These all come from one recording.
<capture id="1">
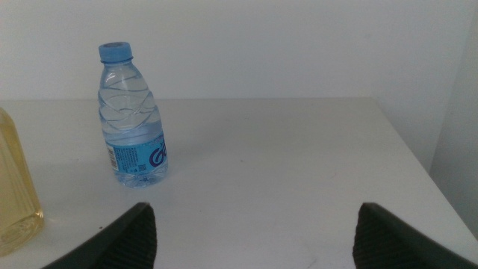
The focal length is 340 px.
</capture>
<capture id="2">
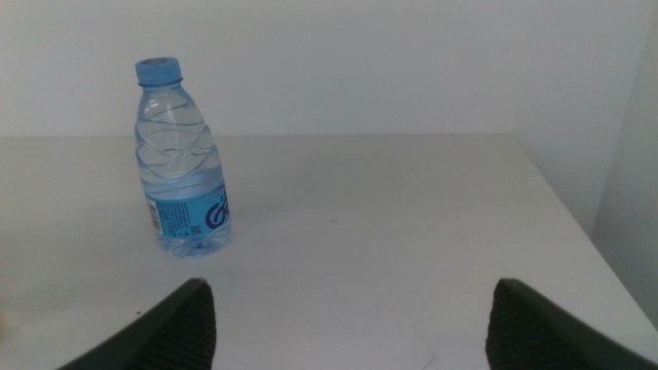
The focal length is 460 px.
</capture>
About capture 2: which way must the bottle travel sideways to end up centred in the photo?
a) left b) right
b
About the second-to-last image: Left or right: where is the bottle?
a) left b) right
a
